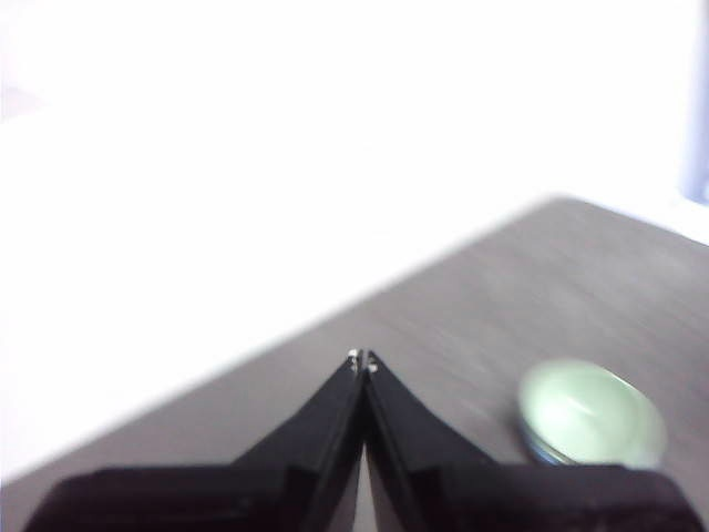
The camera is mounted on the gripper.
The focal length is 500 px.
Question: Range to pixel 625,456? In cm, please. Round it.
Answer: 52

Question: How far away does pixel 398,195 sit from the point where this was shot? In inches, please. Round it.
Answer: 37

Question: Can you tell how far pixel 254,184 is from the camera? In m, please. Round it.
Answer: 0.76

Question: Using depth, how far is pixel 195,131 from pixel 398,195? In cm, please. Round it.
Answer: 39

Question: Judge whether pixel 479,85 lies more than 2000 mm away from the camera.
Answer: no

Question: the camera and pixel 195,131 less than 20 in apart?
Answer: no

